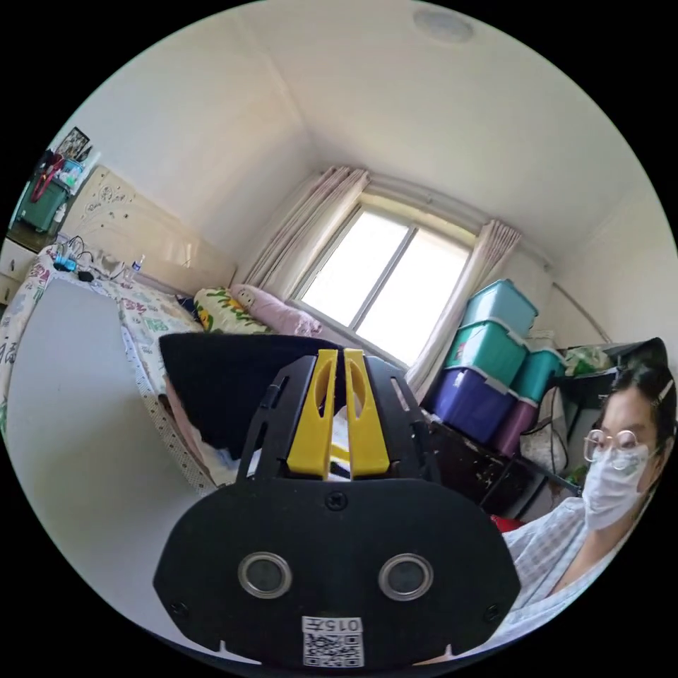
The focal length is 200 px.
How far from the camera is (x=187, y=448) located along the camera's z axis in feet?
1.357

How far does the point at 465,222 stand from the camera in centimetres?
192.6

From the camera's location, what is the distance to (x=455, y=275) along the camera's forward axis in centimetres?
205.1

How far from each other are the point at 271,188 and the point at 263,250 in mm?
935

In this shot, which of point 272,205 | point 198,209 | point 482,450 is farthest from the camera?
point 272,205

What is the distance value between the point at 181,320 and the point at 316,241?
66.20 inches

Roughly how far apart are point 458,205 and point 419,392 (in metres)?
2.427

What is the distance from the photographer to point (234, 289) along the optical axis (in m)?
1.743

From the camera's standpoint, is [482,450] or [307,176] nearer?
[482,450]

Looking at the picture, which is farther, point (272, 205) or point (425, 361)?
point (272, 205)

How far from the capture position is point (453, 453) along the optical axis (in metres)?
0.994

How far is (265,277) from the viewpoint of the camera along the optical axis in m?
2.181

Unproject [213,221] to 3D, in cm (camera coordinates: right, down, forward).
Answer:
(-148.0, -142.5, 174.7)

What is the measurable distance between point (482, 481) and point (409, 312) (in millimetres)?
1736

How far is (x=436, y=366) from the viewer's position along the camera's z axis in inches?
60.18

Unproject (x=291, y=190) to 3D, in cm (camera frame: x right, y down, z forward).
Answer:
(-74.2, -229.5, 237.0)

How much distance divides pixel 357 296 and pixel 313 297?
554 mm

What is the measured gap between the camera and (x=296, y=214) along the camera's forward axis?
7.304 feet

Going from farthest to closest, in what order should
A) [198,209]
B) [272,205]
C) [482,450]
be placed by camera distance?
[272,205], [198,209], [482,450]

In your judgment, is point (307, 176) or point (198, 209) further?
point (307, 176)

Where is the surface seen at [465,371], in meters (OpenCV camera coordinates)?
(0.800, 0.178, 1.124)

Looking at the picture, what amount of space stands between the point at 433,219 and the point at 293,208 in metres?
1.851

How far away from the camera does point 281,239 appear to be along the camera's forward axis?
2.191m
